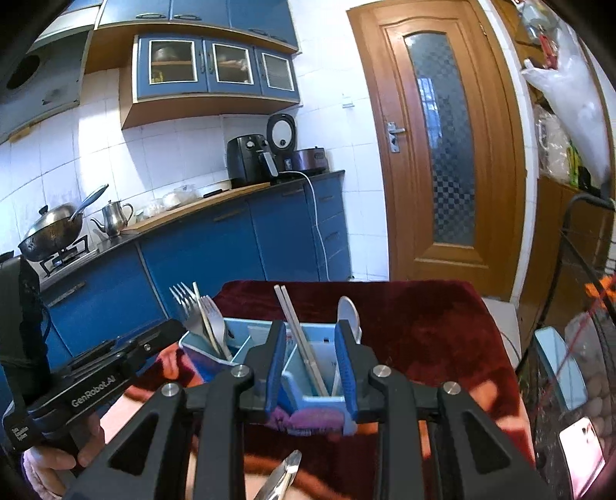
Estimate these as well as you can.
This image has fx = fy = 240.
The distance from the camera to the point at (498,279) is 107.3 cm.
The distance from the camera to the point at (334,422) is 19.3 cm.
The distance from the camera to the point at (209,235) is 77.8 cm.
